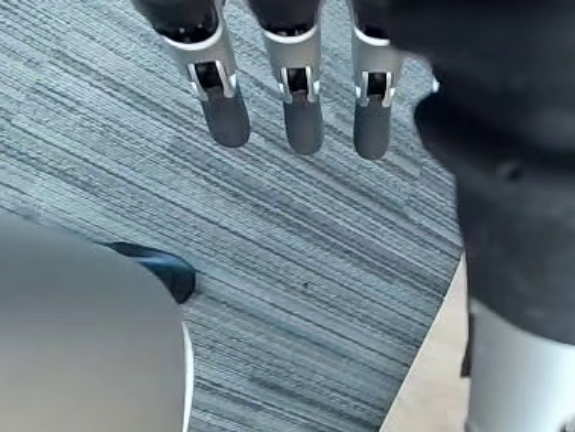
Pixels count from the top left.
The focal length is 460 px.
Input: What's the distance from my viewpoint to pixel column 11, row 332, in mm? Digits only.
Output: 98
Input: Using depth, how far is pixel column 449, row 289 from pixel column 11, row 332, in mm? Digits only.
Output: 650
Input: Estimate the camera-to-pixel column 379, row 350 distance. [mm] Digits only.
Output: 648
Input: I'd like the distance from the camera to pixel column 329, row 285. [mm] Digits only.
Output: 641
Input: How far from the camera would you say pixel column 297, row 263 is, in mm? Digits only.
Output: 634
